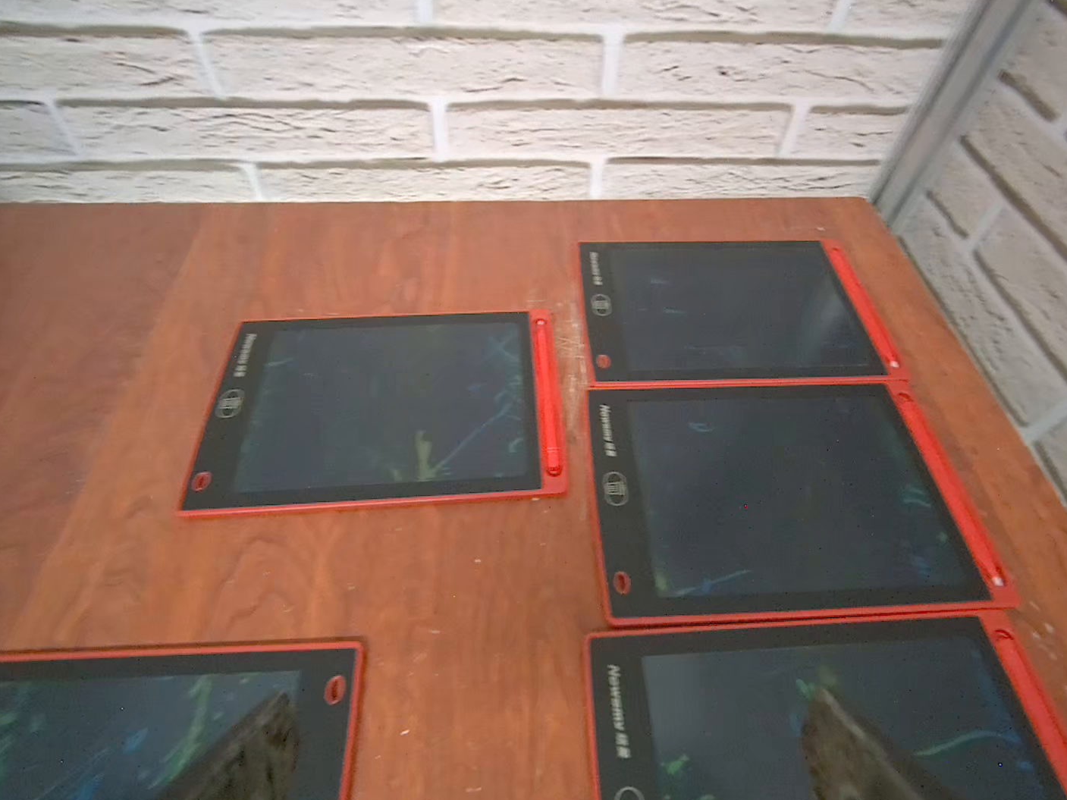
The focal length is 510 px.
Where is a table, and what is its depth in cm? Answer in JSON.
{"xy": [465, 585], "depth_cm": 26.8}
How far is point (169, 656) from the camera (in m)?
0.244
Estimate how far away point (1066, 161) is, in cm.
34.6
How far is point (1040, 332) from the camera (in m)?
0.363
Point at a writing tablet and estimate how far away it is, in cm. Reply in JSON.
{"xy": [378, 410], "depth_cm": 32.1}
